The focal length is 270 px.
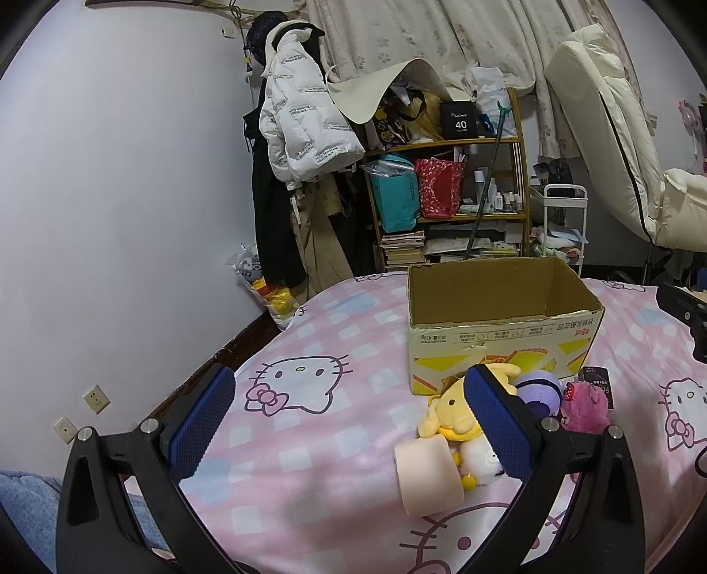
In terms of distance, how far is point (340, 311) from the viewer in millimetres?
551

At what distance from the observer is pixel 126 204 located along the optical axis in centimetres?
72.2

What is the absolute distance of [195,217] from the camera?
998 mm

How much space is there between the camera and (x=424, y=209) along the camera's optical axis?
1093 millimetres

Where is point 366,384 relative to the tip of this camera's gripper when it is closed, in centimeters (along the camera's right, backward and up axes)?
(2.3, -21.6, -9.4)

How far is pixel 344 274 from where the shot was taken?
1246 millimetres

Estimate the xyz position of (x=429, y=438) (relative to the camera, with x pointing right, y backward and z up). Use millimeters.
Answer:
(74, -219, -140)

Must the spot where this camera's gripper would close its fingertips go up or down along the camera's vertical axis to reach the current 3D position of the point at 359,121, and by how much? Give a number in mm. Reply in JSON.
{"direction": "up", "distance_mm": 602}

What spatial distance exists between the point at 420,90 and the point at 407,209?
1.768 ft

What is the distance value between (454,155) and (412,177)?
0.209 metres

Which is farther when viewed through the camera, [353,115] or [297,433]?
[353,115]

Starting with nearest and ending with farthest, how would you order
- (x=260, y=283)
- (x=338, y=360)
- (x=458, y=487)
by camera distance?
1. (x=458, y=487)
2. (x=338, y=360)
3. (x=260, y=283)

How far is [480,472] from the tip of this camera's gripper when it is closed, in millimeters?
180

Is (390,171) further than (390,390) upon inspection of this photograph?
Yes

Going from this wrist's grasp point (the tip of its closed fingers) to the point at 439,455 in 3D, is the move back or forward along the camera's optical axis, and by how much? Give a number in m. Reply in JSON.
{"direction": "forward", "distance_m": 0.067}

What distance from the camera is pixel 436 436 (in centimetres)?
21.6

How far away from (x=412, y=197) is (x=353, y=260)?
0.415 meters

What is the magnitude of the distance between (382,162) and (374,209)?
0.214 m

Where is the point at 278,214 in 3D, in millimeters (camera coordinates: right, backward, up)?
(-294, -1071, 303)

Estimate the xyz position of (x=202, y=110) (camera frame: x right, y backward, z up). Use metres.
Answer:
(-0.686, -0.928, 0.823)

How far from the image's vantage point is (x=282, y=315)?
126.9 cm

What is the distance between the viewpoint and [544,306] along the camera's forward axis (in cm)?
36.4

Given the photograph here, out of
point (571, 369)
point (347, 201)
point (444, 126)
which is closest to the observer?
point (571, 369)

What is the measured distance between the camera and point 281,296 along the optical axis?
47.63 inches

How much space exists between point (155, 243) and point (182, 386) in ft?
1.973

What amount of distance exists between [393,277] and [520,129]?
32.34 inches

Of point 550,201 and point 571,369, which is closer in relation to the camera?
point 571,369
